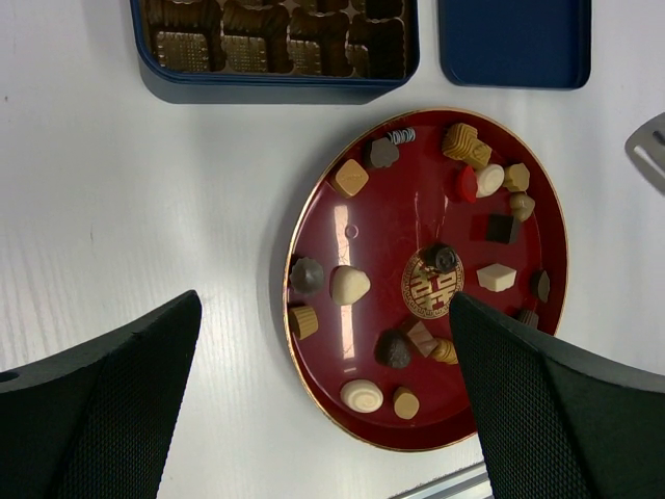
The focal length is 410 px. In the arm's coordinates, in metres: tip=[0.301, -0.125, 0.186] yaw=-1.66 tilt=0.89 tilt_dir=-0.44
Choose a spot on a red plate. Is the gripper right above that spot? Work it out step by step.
Red plate: pixel (343, 224)
Spot straight below the gripper: (237, 263)
Gap right in the picture ≈ 0.085 m
Gap up in the picture ≈ 0.031 m
Picture right, in the arm's axes = (cos(yaw), sin(yaw)) = (cos(-1.66), sin(-1.66)) = (-0.089, -0.996)
Picture up, in the arm's axes = (-sin(yaw), cos(yaw)) = (0.996, -0.089)
Move = gap right × picture right + gap up × picture up = 0.085 × (-0.089, -0.996) + 0.031 × (0.996, -0.089) = (0.023, -0.087) m
Target = tip + move = (0.301, -0.125) + (0.023, -0.087) = (0.324, -0.212) m
Distance to move = √(0.023² + (-0.087)²) = 0.090 m
Lined up (within 0.02 m)? 0.090 ≥ 0.02, so no
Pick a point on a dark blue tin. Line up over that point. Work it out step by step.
Dark blue tin: pixel (270, 92)
Spot straight below the gripper: (237, 263)
Gap right in the picture ≈ 0.015 m
Gap up in the picture ≈ 0.117 m
Picture right, in the arm's axes = (cos(yaw), sin(yaw)) = (cos(-1.66), sin(-1.66)) = (-0.089, -0.996)
Picture up, in the arm's axes = (-sin(yaw), cos(yaw)) = (0.996, -0.089)
Move = gap right × picture right + gap up × picture up = 0.015 × (-0.089, -0.996) + 0.117 × (0.996, -0.089) = (0.115, -0.025) m
Target = tip + move = (0.301, -0.125) + (0.115, -0.025) = (0.416, -0.150) m
Distance to move = √(0.115² + (-0.025)²) = 0.118 m
Lined up before moving (within 0.02 m)? 0.118 ≥ 0.02, so no
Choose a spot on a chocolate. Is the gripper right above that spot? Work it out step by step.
Chocolate: pixel (350, 283)
Spot straight below the gripper: (237, 263)
Gap right in the picture ≈ 0.085 m
Gap up in the picture ≈ -0.017 m
Picture right, in the arm's axes = (cos(yaw), sin(yaw)) = (cos(-1.66), sin(-1.66)) = (-0.089, -0.996)
Picture up, in the arm's axes = (-sin(yaw), cos(yaw)) = (0.996, -0.089)
Move = gap right × picture right + gap up × picture up = 0.085 × (-0.089, -0.996) + (-0.017) × (0.996, -0.089) = (-0.024, -0.083) m
Target = tip + move = (0.301, -0.125) + (-0.024, -0.083) = (0.277, -0.208) m
Distance to move = √((-0.024)² + (-0.083)²) = 0.086 m
Lined up (within 0.02 m)? 0.086 ≥ 0.02, so no
